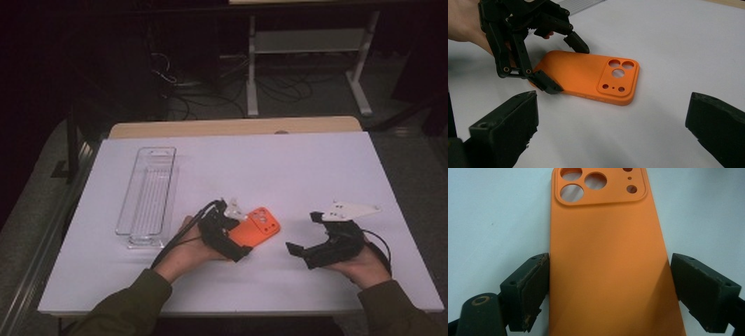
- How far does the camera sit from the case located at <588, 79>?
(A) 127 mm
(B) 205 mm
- B
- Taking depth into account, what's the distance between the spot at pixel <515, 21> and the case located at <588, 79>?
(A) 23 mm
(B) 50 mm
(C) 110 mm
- C
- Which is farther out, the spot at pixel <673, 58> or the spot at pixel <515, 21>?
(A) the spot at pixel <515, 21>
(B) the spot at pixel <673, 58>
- B
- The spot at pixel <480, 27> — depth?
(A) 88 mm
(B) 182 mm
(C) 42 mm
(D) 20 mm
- B
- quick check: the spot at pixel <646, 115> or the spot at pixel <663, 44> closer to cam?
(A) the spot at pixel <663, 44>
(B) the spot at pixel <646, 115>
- B
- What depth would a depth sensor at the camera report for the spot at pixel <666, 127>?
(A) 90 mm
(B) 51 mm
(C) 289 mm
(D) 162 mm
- D
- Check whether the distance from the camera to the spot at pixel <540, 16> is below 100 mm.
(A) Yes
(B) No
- B
